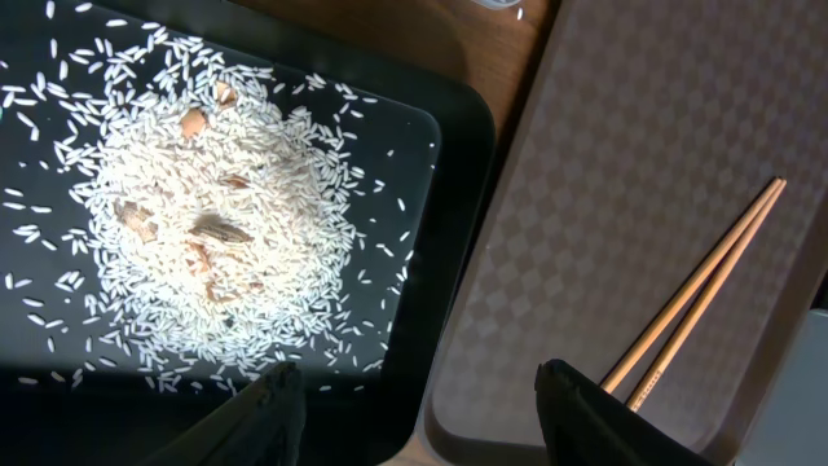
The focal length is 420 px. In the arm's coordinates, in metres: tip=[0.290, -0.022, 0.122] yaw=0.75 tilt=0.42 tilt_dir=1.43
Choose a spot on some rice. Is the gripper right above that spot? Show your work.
Rice: at (278, 220)
Where the gripper would land: (332, 252)
Error right in the picture ≈ -0.026 m
Error up in the picture ≈ 0.017 m
Picture right, in the arm's axes = (cos(yaw), sin(yaw)) = (cos(0.75), sin(0.75)) = (0.732, 0.682)
Picture up, in the arm's axes = (-sin(yaw), cos(yaw)) = (-0.682, 0.732)
Move = error right · picture right + error up · picture up = -0.026 · (0.732, 0.682) + 0.017 · (-0.682, 0.732) = (-0.031, -0.005) m
Target = tip + move = (0.290, -0.022) + (-0.031, -0.005) = (0.259, -0.027) m
Length of the move = √((-0.031)² + (-0.005)²) = 0.031 m
Lined up (within 0.02 m)? 0.031 ≥ 0.02, so no
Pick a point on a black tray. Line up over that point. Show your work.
Black tray: at (446, 144)
Where the gripper would land: (332, 252)
Error right in the picture ≈ 0.059 m
Error up in the picture ≈ 0.054 m
Picture right, in the arm's axes = (cos(yaw), sin(yaw)) = (cos(0.75), sin(0.75)) = (0.732, 0.682)
Picture up, in the arm's axes = (-sin(yaw), cos(yaw)) = (-0.682, 0.732)
Move = error right · picture right + error up · picture up = 0.059 · (0.732, 0.682) + 0.054 · (-0.682, 0.732) = (0.006, 0.080) m
Target = tip + move = (0.290, -0.022) + (0.006, 0.080) = (0.296, 0.058) m
Length of the move = √(0.006² + 0.080²) = 0.080 m
Lined up before the move (within 0.02 m)? 0.080 ≥ 0.02, so no
